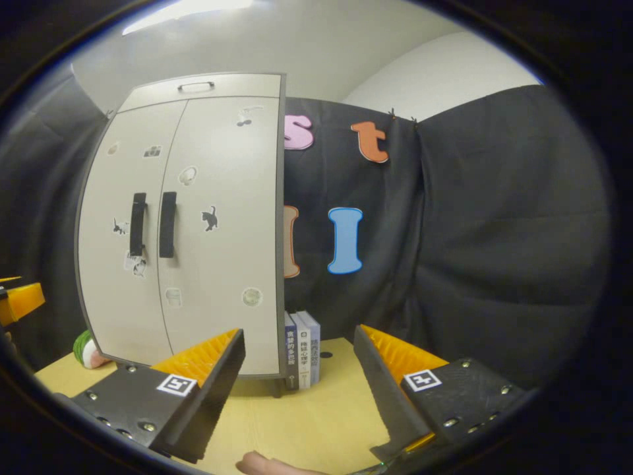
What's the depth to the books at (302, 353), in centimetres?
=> 51.0
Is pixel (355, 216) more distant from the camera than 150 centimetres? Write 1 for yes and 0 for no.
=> 0
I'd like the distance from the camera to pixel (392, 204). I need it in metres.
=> 0.963
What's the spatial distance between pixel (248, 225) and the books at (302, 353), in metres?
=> 0.420
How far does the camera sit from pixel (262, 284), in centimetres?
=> 42.8
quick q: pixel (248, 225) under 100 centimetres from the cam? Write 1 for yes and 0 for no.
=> 1
